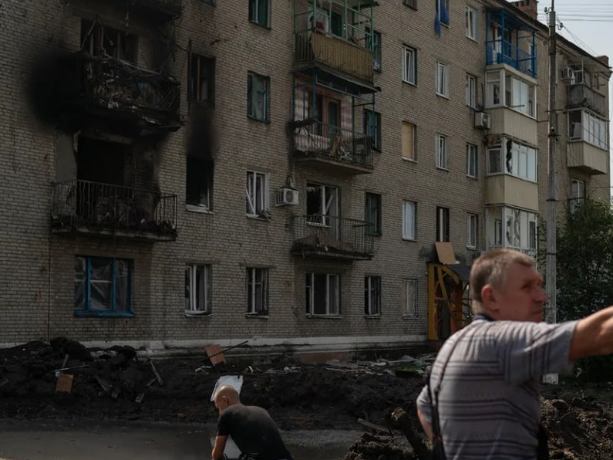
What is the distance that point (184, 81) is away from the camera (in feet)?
71.1

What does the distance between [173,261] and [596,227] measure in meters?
12.6

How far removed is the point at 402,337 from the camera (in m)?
28.6

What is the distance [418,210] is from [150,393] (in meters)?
16.2

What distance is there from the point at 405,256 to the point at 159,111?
12534 millimetres

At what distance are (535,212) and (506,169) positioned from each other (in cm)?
301

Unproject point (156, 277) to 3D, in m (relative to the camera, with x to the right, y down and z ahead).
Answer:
(-3.77, 1.19, 20.34)

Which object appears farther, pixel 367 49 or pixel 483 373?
pixel 367 49

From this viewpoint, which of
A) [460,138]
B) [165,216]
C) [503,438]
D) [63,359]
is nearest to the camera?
[503,438]

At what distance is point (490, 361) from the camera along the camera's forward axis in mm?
2677

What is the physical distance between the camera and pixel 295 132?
24.8m

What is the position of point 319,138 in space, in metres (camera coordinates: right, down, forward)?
(0.41, -2.84, 25.32)

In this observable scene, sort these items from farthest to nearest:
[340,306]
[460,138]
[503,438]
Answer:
[460,138], [340,306], [503,438]

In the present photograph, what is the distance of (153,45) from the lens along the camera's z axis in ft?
69.0

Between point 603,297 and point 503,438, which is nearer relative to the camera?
point 503,438

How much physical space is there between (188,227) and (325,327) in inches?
249

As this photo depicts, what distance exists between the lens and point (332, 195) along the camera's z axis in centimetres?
2656

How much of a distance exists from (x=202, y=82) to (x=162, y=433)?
1204 cm

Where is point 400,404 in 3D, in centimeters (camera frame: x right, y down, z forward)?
(182, 336, 1541)

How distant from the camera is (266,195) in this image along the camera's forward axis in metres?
23.9

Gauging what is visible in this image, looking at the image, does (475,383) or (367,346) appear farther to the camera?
(367,346)

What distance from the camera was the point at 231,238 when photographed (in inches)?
886

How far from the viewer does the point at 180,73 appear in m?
21.6
